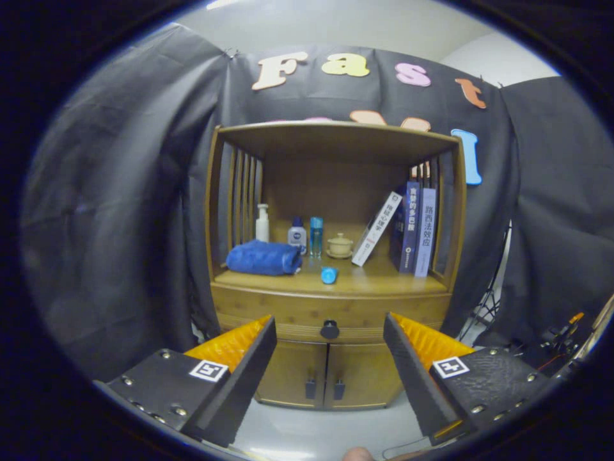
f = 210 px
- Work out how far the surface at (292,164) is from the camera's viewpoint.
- 0.730 m
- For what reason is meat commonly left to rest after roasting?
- Resting allows the meat to retain more of its juices when it is carved.
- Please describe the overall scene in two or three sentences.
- A wooden cabinet with an open shelf, a drawer and two lower doors stands before dark fabric decorated with colorful letters. The shelf holds a blue towel, several bottles, a small lidded pot and a few books. Two gripper jaws with orange inner surfaces extend into the foreground.
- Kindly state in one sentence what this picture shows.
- The picture shows a gripper facing a wooden cabinet whose shelf holds books, bottles and other household items.
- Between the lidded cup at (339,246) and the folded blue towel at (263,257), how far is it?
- 0.259 m
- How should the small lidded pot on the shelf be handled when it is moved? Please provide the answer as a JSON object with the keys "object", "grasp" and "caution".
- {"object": "small lidded pot", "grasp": "hold the body gently from both sides and keep it upright", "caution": "do not lift it by the lid knob, as the lid may come off"}
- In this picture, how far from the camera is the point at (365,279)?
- 0.468 m
